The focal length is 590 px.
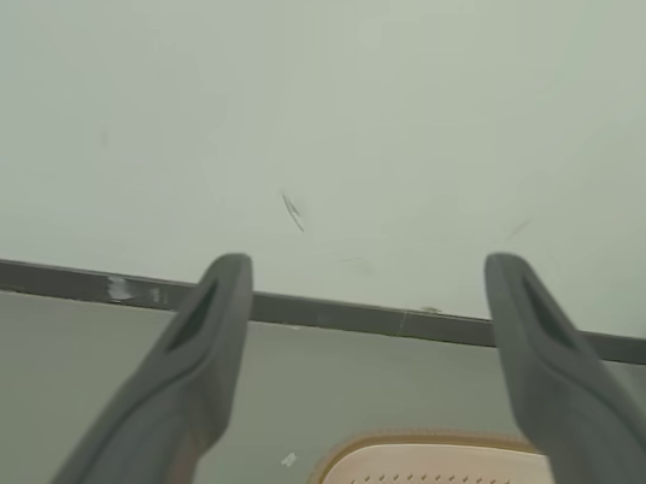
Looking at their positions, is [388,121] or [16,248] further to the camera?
[16,248]

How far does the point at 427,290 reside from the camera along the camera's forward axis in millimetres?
742

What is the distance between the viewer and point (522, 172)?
2.038ft

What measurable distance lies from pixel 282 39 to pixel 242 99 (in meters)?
0.077

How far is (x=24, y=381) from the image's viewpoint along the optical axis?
0.646m

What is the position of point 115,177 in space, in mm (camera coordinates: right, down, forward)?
(-222, -71, 659)

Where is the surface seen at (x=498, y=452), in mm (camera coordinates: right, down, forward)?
(144, 171, 484)

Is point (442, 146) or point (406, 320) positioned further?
point (406, 320)

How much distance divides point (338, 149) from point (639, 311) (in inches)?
17.98

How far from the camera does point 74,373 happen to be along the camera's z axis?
2.167 feet

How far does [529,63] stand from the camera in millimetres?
541

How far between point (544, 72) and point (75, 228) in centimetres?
54.3

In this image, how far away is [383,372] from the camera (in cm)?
72.3

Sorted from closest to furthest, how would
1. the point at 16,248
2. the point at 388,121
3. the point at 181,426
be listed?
1. the point at 181,426
2. the point at 388,121
3. the point at 16,248

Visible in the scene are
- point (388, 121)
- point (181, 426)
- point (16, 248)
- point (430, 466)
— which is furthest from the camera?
point (16, 248)

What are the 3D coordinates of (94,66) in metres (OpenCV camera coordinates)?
(-0.217, -0.169, 0.576)

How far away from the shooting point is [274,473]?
1.995 ft

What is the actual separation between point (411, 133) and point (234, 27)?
202 mm

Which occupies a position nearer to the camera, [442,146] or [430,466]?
[430,466]

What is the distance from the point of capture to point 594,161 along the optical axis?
0.606 meters

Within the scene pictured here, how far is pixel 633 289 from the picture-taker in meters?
0.720

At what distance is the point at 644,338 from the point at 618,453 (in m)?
0.823

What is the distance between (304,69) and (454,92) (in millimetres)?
150
